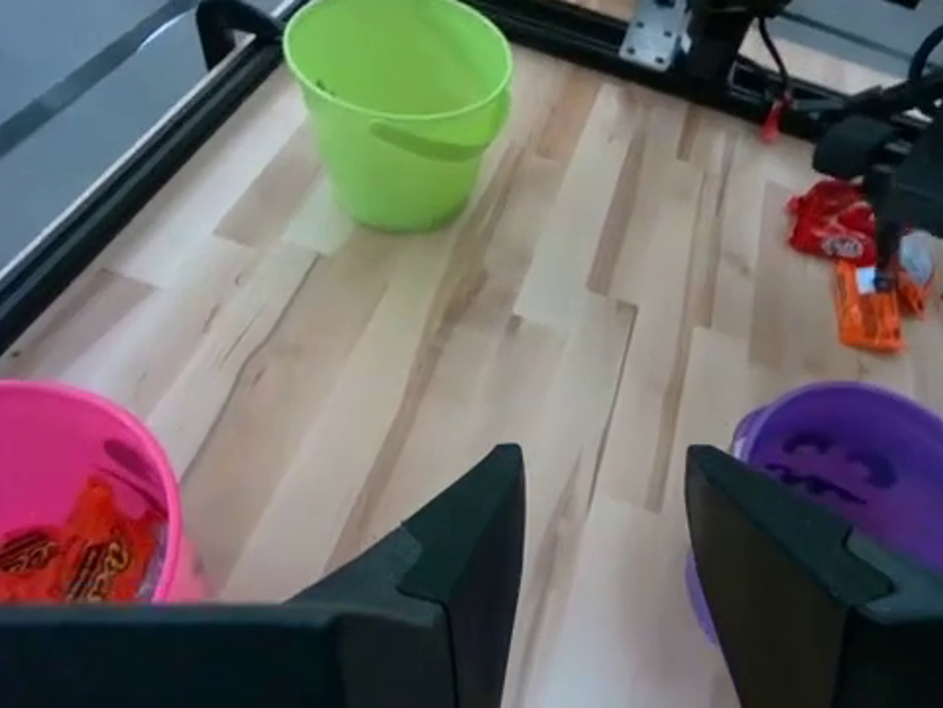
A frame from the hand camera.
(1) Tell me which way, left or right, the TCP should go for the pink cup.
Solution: left
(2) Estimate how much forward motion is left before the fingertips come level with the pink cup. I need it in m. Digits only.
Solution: 0.140
